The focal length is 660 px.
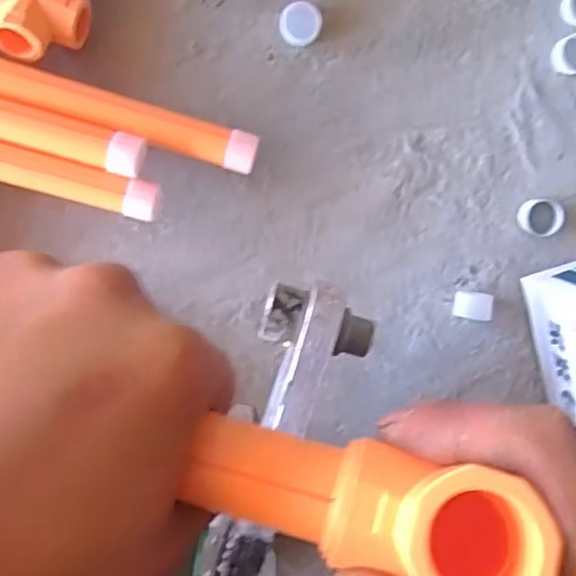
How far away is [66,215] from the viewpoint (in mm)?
484

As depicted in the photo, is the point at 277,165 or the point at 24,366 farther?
the point at 277,165

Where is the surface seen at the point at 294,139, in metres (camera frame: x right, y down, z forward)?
(0.005, -0.111, 0.490)

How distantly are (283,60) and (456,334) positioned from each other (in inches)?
9.74

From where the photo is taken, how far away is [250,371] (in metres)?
0.52

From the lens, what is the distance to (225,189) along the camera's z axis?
492mm

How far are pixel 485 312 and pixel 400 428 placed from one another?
0.34 meters

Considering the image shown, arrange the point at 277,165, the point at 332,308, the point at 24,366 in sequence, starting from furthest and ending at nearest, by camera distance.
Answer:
the point at 277,165 → the point at 332,308 → the point at 24,366

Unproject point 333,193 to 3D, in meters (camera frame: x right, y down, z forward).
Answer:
(0.034, -0.072, 0.500)

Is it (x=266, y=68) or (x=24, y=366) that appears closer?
(x=24, y=366)

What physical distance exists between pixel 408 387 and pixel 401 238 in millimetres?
120

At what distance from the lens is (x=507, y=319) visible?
20.41 inches

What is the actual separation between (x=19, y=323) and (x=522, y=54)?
43.7 cm

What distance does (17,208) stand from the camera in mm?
482

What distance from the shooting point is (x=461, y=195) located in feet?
1.63

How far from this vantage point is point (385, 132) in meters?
0.49

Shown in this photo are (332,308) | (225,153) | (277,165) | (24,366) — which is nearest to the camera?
(24,366)

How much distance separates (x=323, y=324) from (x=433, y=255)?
0.512 ft

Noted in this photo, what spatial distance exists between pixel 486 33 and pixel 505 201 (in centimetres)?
12.4

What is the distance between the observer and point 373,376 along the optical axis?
527 mm

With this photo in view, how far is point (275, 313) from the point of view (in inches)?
15.42

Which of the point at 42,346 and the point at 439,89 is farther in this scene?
the point at 439,89

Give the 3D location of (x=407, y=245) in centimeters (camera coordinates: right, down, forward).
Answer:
(9.2, -3.3, 50.5)
